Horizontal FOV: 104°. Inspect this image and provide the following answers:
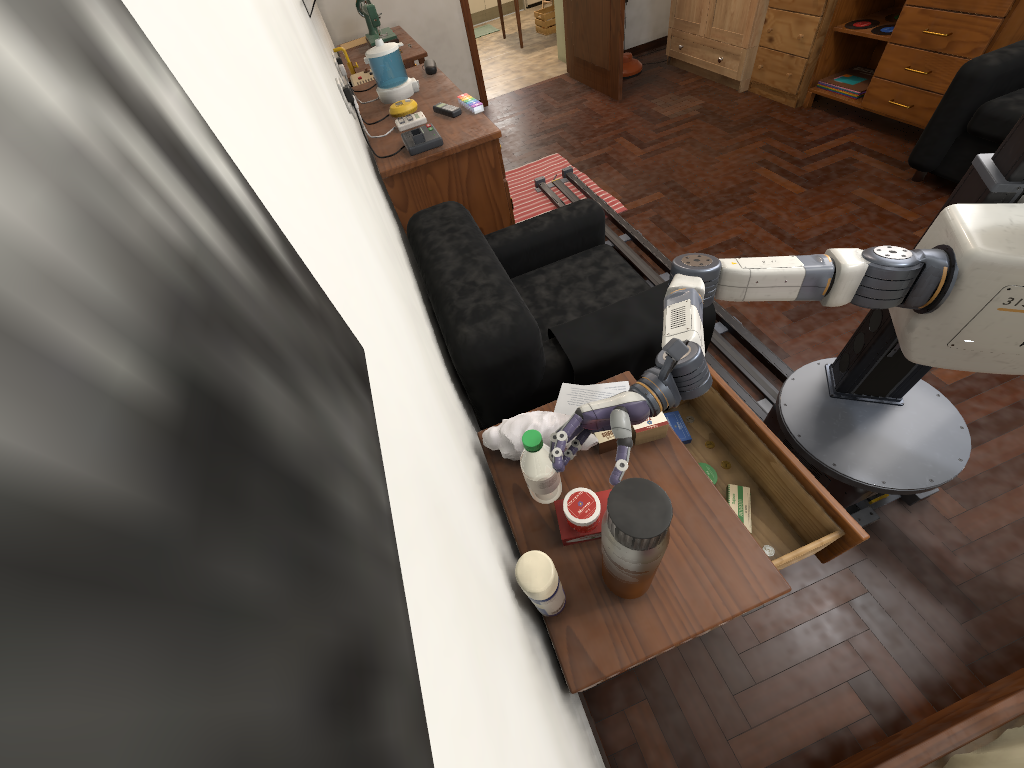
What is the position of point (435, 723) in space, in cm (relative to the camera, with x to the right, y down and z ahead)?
(-2.9, 12.8, 15.1)

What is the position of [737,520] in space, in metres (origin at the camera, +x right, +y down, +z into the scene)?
(0.415, 0.251, 0.742)

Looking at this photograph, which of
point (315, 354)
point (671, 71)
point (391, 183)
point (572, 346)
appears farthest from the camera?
point (671, 71)

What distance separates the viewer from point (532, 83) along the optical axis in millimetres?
4126

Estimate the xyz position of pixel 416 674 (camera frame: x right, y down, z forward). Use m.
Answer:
(-0.012, 0.038, 0.052)

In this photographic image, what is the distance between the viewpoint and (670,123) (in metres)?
3.063

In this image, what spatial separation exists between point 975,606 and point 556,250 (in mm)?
1656

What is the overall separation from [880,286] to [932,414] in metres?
0.701

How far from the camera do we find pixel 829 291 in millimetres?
790

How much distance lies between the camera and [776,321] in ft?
5.803

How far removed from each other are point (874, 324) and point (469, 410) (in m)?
1.169

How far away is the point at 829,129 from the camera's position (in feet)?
8.597

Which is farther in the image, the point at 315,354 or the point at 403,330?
the point at 403,330

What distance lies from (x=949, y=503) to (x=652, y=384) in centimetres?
135.0

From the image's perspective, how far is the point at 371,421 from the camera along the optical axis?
0.252ft

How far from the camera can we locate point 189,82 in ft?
0.533

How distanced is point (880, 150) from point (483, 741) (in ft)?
11.384

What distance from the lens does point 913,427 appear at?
3.735 feet

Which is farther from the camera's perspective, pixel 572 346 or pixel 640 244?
pixel 640 244

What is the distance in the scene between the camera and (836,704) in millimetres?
1017

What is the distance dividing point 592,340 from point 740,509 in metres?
0.556

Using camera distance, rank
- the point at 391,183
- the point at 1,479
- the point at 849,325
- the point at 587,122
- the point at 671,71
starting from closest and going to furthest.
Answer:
the point at 1,479, the point at 391,183, the point at 849,325, the point at 587,122, the point at 671,71
